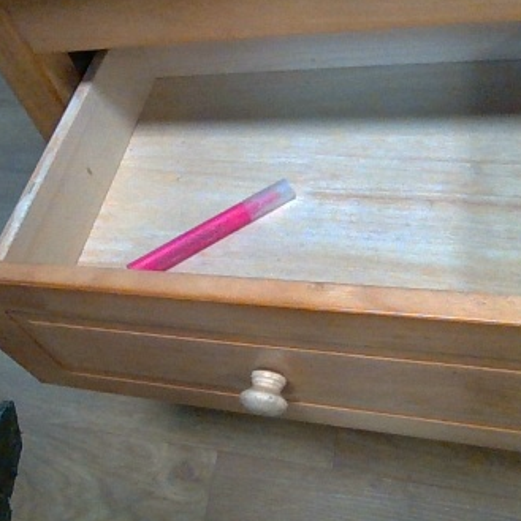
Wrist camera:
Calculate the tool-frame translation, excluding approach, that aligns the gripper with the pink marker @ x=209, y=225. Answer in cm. left by 1.3, down by 11.2
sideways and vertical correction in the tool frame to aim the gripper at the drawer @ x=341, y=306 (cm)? right by 4.3, down by 6.9
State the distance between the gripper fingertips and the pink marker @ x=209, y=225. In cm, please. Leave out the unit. 32.7
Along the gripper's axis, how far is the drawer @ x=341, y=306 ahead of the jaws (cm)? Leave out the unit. 14.1
